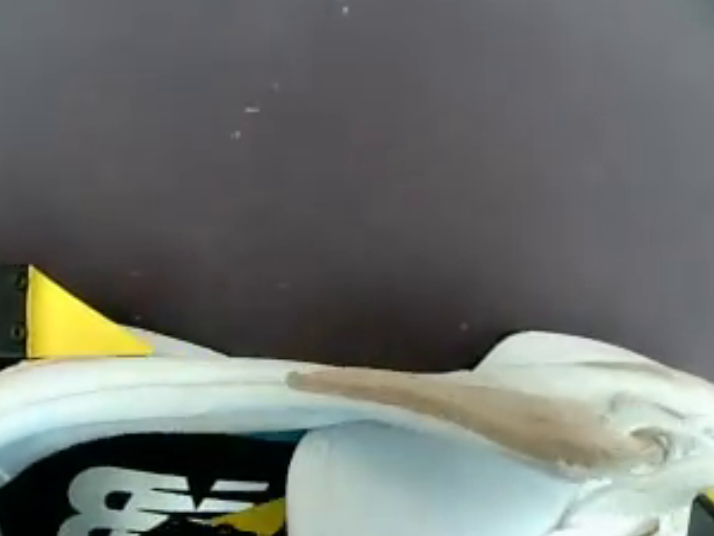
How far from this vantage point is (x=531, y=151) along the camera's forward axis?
20.0 cm

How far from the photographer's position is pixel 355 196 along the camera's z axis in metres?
0.176

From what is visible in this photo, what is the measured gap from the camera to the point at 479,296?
187 mm

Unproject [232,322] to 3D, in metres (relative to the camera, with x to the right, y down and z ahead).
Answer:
(-0.042, 0.017, 0.161)

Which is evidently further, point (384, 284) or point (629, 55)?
point (629, 55)

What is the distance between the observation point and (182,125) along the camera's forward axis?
0.529ft

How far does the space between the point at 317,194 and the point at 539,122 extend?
0.103 meters

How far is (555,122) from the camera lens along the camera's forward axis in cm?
20.5

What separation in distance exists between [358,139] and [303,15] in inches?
2.19

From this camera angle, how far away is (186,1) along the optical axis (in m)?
0.164

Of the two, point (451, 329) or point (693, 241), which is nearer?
point (451, 329)

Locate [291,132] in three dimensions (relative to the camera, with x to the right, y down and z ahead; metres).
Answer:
(-0.025, -0.047, 0.172)

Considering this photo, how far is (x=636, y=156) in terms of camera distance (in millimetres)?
220

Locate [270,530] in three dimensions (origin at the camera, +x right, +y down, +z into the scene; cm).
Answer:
(-2.0, 4.8, 8.6)

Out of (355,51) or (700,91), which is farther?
(700,91)

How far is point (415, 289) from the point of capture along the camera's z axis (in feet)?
0.589

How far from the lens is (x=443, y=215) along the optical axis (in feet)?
0.608

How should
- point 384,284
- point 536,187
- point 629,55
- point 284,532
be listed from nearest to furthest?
point 284,532
point 384,284
point 536,187
point 629,55

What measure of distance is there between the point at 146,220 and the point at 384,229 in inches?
3.29

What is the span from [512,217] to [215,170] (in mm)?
116

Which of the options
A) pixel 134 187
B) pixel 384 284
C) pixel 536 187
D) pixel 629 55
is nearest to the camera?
pixel 134 187

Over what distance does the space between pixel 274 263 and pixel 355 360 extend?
0.141 feet

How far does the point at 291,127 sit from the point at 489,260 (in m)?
0.090
